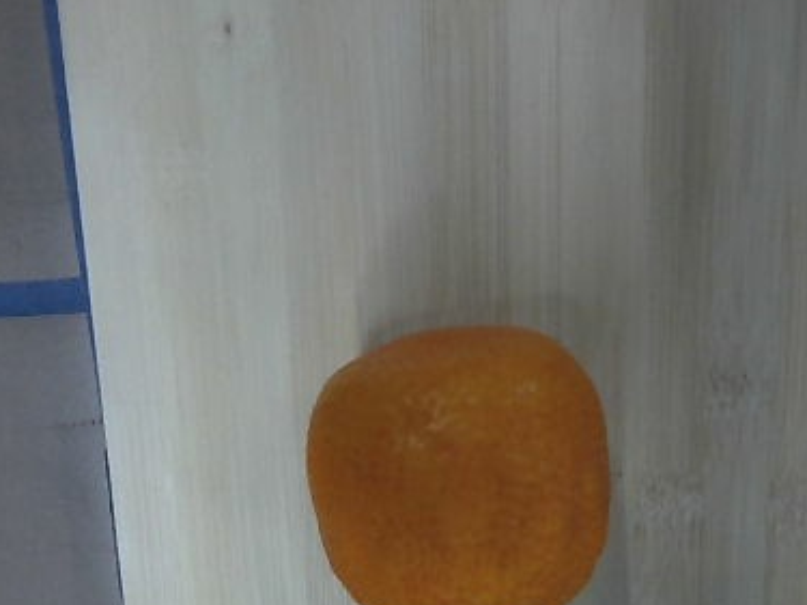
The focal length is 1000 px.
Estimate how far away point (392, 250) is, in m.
0.269
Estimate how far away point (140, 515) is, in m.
0.288
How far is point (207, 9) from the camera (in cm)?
25.6
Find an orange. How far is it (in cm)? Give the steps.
Location: (461, 481)
Edge pixels: (313, 496), (609, 469)
Span in the image = sqrt((609 - 313)**2 + (496 - 469)**2) = 297 px
True span ~ 6.8 cm
Depth = focal length * true span / span in the image = 1000 * 6.8 / 297 = 22.9 cm
